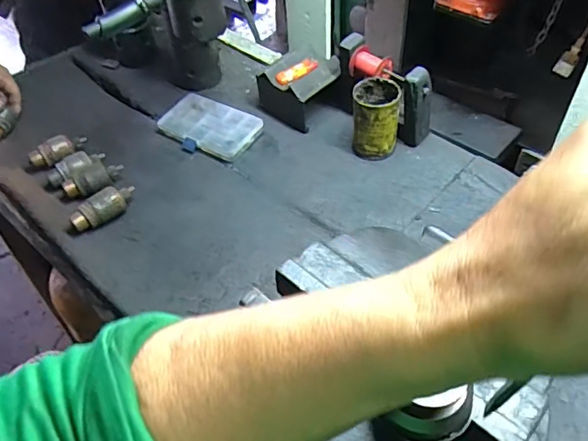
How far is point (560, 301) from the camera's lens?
0.134m

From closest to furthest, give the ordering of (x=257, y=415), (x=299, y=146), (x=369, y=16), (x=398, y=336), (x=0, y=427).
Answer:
(x=398, y=336) < (x=257, y=415) < (x=0, y=427) < (x=299, y=146) < (x=369, y=16)

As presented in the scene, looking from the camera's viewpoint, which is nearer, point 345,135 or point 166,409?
point 166,409

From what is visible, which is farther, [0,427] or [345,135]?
[345,135]

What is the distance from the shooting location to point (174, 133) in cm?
91.1

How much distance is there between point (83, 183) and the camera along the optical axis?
32.79 inches

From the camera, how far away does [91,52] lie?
1135 millimetres

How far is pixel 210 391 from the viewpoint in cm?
19.1

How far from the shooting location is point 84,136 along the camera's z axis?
3.053ft

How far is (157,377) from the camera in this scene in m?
0.201

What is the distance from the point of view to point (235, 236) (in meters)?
0.795

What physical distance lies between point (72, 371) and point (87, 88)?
3.109 ft

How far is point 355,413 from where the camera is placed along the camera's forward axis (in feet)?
0.606

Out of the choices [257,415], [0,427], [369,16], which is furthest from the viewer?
[369,16]

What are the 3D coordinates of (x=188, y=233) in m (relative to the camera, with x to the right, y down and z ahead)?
(-0.166, 0.021, 0.812)

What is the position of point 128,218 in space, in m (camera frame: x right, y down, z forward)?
(-0.262, -0.003, 0.822)

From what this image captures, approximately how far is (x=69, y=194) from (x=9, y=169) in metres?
0.164

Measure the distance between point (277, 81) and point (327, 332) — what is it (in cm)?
75.9

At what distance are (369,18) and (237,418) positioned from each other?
1.399 m

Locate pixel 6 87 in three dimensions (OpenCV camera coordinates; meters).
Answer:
(-0.535, -0.248, 0.980)

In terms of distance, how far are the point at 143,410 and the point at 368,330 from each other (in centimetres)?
9.2
